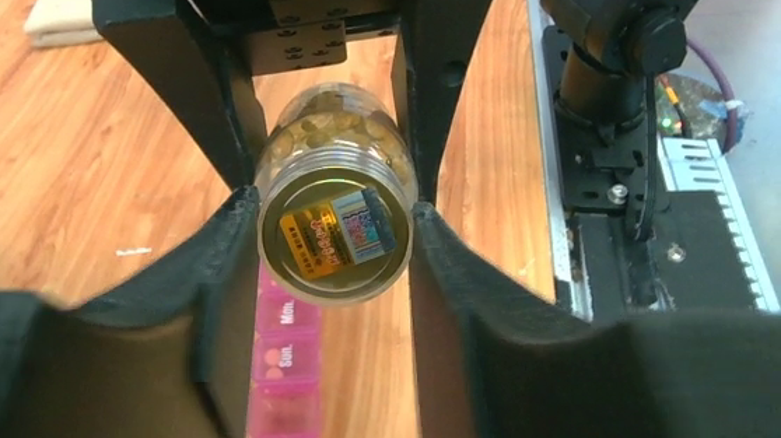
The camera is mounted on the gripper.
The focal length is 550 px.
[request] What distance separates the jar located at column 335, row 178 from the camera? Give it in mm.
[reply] 134 millimeters
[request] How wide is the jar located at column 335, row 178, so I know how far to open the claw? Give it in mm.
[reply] 44 millimeters
